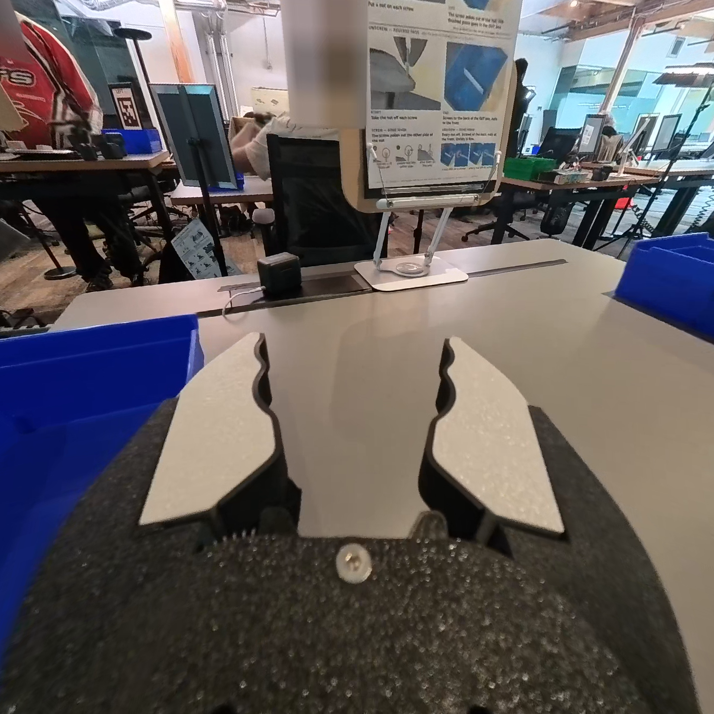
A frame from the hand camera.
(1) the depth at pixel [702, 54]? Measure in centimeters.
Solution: 474 cm
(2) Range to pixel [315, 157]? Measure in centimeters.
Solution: 102 cm
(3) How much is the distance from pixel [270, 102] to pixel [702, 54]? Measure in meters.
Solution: 7.38 m
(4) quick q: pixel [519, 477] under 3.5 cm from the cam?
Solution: no
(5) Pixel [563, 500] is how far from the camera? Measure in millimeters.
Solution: 64 mm
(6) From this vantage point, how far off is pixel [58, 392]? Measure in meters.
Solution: 0.30 m
